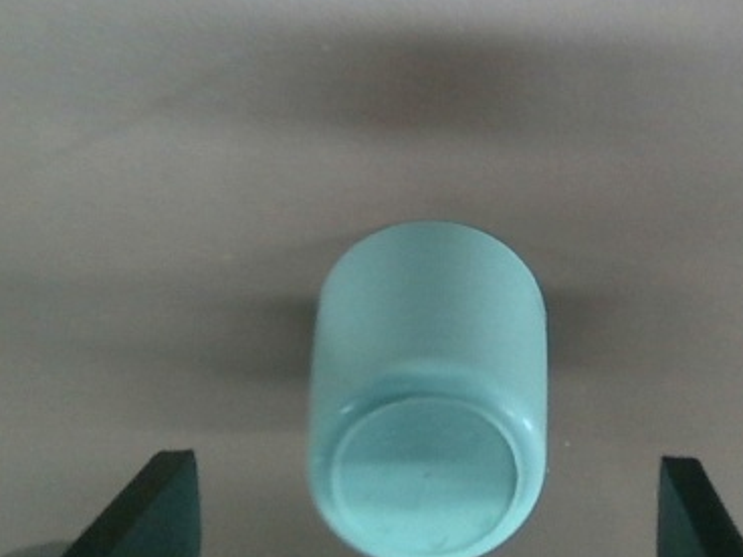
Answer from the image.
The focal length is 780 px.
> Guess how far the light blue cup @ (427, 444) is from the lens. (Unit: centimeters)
17.3
